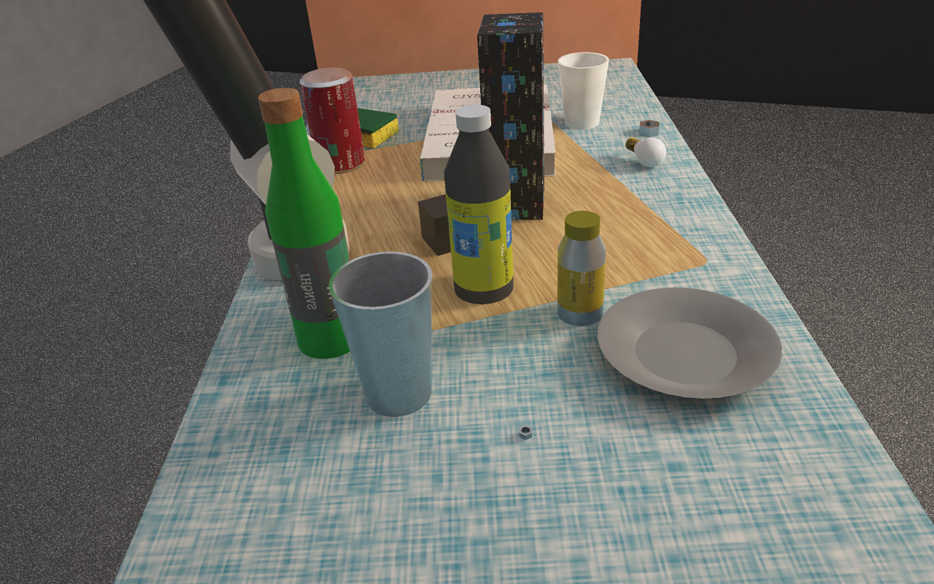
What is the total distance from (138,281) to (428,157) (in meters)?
1.644

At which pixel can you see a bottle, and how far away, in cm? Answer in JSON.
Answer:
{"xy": [581, 270], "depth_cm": 64.2}

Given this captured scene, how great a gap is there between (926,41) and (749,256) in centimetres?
263.1

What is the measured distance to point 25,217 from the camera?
266.9 cm

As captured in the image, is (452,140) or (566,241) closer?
(566,241)

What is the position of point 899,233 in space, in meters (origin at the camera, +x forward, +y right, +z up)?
(2.203, 1.283, 0.174)

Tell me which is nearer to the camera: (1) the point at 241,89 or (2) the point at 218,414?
(2) the point at 218,414

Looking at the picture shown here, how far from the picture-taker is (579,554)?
479mm

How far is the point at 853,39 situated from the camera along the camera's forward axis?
112.26 inches

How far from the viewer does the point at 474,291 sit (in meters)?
0.707

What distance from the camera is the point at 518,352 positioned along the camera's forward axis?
0.650 meters

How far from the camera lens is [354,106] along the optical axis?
946 mm

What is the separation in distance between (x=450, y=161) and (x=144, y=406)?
141.8 cm

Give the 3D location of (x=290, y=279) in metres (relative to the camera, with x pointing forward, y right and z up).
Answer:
(0.618, -0.147, 0.011)

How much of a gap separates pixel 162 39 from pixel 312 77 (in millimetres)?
3447

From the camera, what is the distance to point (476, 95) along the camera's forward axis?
1.093 m

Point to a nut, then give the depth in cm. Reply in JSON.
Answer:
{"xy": [649, 128], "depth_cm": 100.2}

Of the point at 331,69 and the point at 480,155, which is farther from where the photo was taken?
the point at 331,69

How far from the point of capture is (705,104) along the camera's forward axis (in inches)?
123.03
